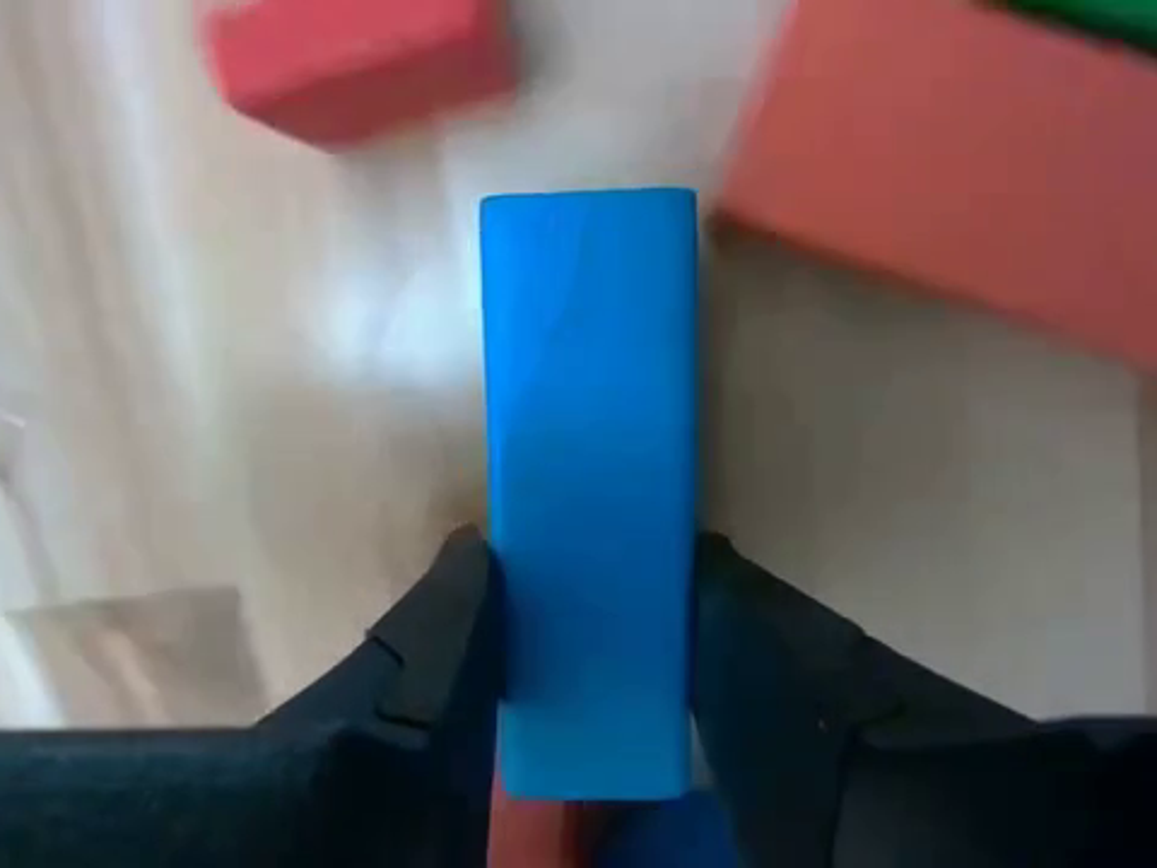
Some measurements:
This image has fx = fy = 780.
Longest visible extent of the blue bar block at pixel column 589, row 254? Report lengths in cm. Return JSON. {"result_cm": 7.2}
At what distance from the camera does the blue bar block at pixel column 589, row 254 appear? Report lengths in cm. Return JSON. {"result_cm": 8.7}
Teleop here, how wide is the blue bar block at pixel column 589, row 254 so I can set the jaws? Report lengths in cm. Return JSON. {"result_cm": 2.4}
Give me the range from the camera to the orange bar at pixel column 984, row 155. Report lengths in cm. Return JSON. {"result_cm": 8.5}
